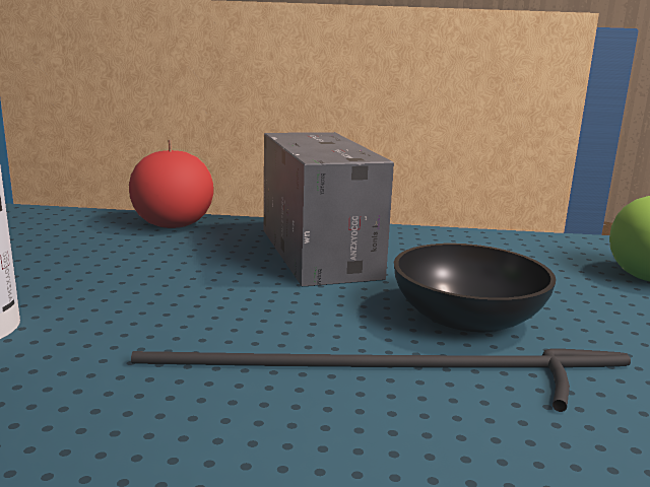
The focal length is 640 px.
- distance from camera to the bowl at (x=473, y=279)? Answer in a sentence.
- The camera is 44.7 cm from the bowl at (x=473, y=279).
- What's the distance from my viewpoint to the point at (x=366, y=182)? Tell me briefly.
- Roughly 44.3 cm from the viewpoint.
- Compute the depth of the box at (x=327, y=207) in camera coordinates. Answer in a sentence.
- I'd say 44.1 cm.
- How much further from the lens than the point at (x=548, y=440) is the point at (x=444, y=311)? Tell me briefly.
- 8.1 cm behind.
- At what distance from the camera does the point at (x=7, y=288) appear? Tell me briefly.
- 36.7 cm.
